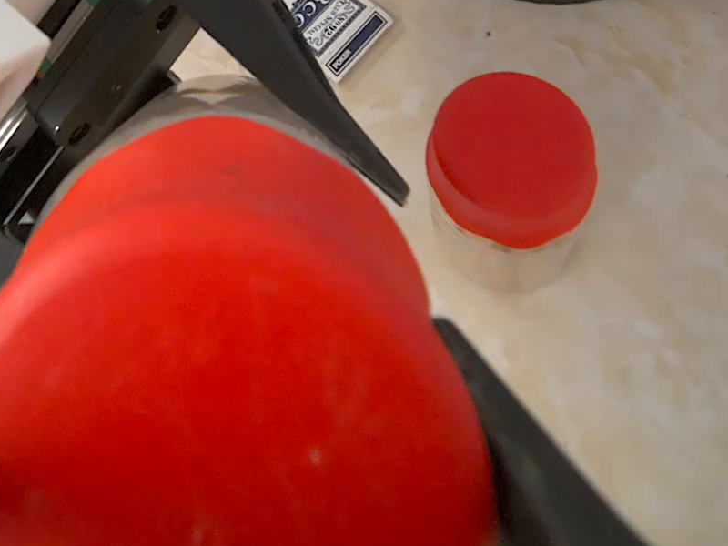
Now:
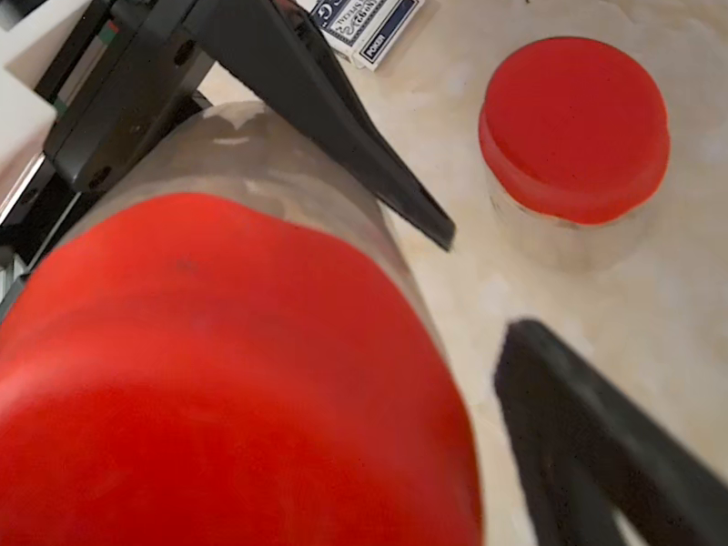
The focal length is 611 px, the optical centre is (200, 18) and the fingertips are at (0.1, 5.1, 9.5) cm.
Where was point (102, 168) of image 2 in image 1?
[82, 125]
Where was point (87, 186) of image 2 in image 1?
[67, 143]
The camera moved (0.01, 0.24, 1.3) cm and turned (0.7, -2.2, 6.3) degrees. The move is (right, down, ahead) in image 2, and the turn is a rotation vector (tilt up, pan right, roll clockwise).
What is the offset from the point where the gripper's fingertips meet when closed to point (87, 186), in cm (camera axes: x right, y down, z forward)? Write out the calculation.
In image 1: (67, 143)
Lens distortion: small, but non-square pixels can throw off triangulation
Estimated depth ≈ 15.8 cm
Right of the camera ≈ -2.9 cm
Down from the camera ≈ 4.0 cm
From the fingertips = (right, down, depth) − fingertips = (-2.9, 4.0, 15.8) − (0.1, 5.1, 9.5) = (-3.0, -1.1, 6.3) cm
Is that point where the fingertips would close? no
